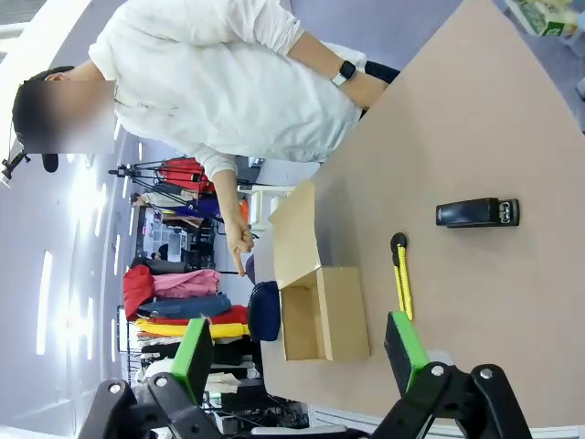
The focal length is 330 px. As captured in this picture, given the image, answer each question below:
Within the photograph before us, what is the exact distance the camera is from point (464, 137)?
1.364ft

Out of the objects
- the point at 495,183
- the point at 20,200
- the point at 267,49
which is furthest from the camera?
the point at 20,200

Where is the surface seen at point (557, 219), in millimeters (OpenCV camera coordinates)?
(295, -7, 286)

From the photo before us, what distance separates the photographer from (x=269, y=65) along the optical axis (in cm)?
66.8

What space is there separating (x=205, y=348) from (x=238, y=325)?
212.1 centimetres

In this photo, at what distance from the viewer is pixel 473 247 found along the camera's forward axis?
401 mm

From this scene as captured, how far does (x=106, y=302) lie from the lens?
604.8 centimetres

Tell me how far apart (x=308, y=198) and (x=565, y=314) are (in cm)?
53.6

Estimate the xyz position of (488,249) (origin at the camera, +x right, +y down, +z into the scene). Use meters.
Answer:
(0.254, 0.030, 0.377)

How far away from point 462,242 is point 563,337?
19.7 cm

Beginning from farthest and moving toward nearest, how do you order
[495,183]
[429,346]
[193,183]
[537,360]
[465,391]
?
1. [193,183]
2. [429,346]
3. [495,183]
4. [537,360]
5. [465,391]

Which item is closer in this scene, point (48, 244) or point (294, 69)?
point (294, 69)

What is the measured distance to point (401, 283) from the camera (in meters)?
0.523

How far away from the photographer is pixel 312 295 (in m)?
0.845

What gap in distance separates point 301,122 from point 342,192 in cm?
19.6

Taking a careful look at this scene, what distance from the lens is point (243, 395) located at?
2.905 meters

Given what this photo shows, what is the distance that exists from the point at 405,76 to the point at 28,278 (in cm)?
351.9

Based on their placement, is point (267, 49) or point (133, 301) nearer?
point (267, 49)

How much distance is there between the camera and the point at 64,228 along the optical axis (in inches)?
143.19

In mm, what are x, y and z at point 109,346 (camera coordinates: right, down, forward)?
(-3816, 2498, 5848)

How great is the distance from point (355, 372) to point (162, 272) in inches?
77.23

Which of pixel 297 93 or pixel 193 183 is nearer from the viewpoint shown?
pixel 297 93

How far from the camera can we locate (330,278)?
0.627m
